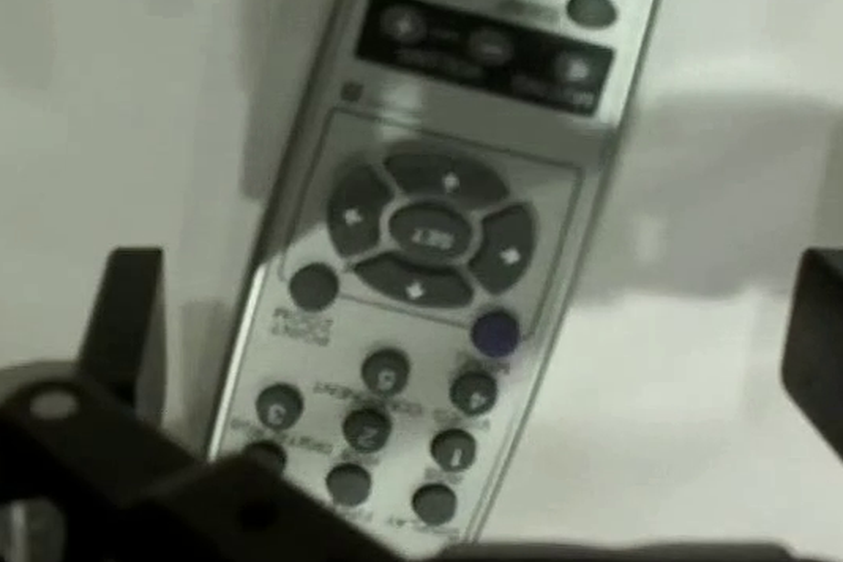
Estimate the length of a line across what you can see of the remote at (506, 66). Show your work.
Real span ≈ 4.7 cm
Endpoints: (334, 13), (625, 103)
Span in the image = √((625 − 334)² + (103 − 13)²) = 305 px
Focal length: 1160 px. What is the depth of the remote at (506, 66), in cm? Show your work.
Depth = focal length × real span / span in the image = 1160 × 4.7 / 305 = 17.9 cm
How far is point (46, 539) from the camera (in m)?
0.115
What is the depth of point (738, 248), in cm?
19.0
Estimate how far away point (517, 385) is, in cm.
19.3
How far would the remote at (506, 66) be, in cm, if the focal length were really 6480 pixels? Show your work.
Depth = focal length × real span / span in the image = 6480 × 4.7 / 305 = 99.9 cm
